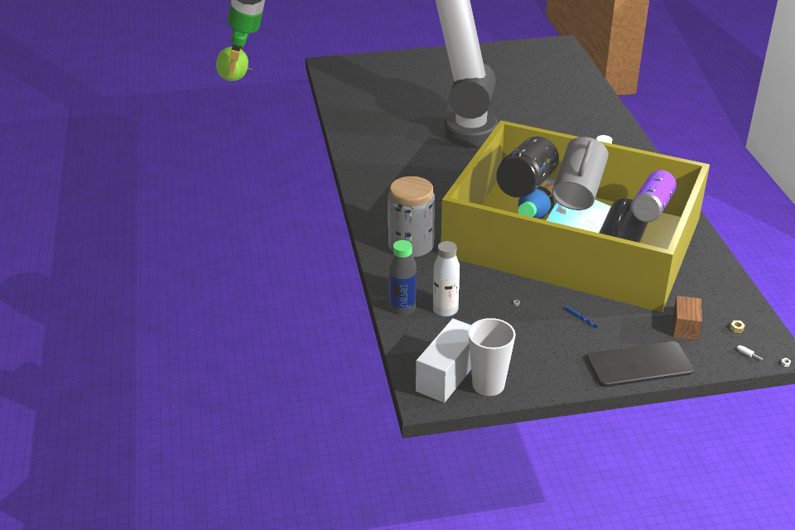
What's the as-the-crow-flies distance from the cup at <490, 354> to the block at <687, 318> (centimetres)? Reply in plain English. I'd say 36 cm.
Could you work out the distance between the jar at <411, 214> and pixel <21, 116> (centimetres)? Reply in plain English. Somewhere around 231 cm.
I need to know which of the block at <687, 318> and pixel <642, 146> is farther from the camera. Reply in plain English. Pixel <642, 146> is the more distant one.
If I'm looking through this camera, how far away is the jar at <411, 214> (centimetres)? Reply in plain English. That's 189 cm.
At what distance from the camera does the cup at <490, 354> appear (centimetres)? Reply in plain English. Its depth is about 161 cm.
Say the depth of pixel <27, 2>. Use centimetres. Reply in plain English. 450 cm or so.
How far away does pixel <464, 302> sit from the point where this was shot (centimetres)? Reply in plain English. Its depth is about 185 cm.
